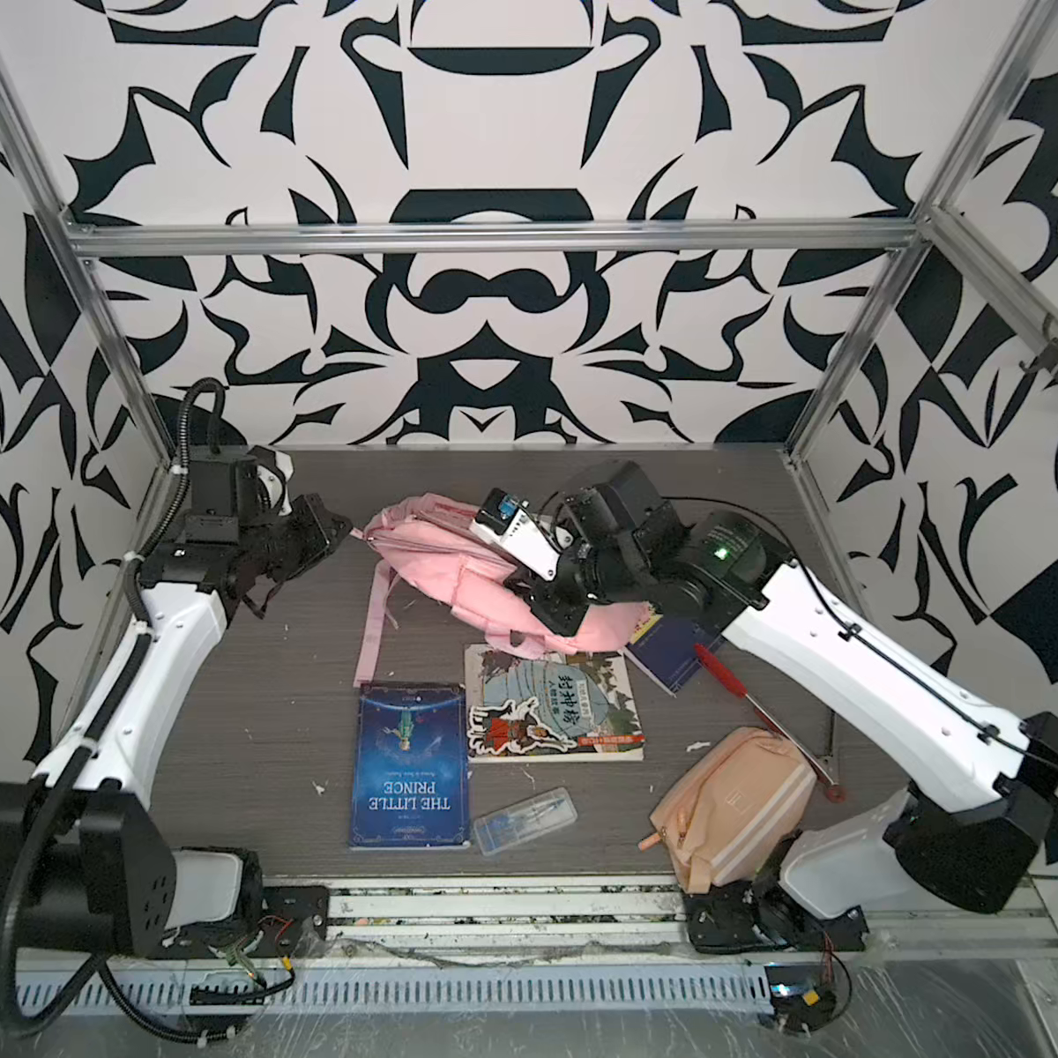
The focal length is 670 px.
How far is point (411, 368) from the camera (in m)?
1.161
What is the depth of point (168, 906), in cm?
47.3
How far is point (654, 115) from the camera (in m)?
0.859
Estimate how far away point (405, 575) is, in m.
0.739
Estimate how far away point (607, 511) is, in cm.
52.9
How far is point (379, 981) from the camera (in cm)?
72.1
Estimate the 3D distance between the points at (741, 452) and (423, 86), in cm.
83.4
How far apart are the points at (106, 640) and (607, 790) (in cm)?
78.2
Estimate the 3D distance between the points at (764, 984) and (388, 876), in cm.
42.7
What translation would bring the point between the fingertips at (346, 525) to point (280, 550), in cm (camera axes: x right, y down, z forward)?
-4.7, 2.4, -12.9
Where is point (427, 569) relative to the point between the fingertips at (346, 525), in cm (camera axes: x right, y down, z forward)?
10.4, 4.7, -9.8
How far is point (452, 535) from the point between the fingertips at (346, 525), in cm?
16.6
